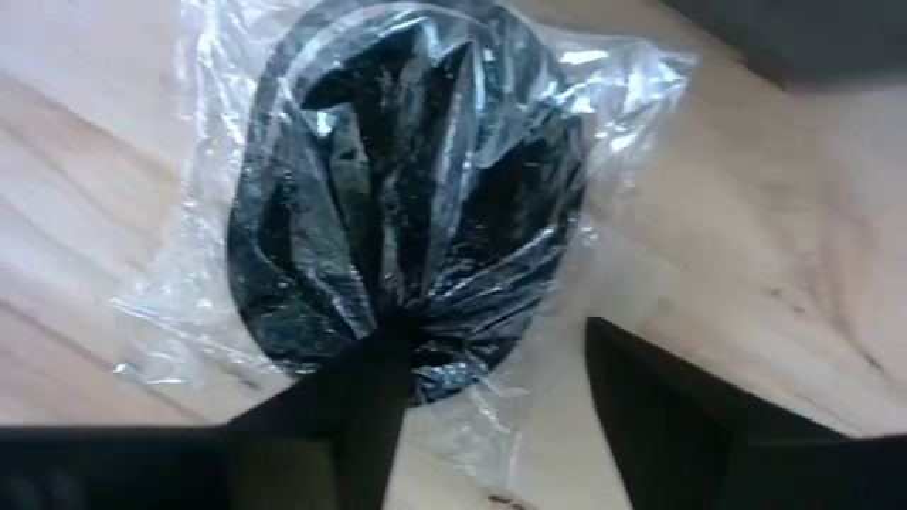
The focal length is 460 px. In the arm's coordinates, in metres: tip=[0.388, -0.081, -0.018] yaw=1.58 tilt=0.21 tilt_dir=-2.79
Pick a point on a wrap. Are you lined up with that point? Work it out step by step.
Wrap: at (440, 255)
Going straight down, the gripper lands at: (498, 336)
Gap right in the picture: about -0.012 m
Gap up in the picture: about 0.022 m
Picture right, in the arm's axes = (cos(yaw), sin(yaw)) = (cos(1.58), sin(1.58)) = (-0.009, 1.000)
Picture up, in the arm's axes = (-sin(yaw), cos(yaw)) = (-1.000, -0.009)
Move = gap right * picture right + gap up * picture up = -0.012 * (-0.009, 1.000) + 0.022 * (-1.000, -0.009) = (-0.022, -0.012) m
New position = tip + move = (0.388, -0.081) + (-0.022, -0.012) = (0.366, -0.093) m
Distance to move = sqrt((-0.022)^2 + (-0.012)^2) = 0.025 m
Lined up (within 0.02 m)? 0.025 >= 0.02, so no
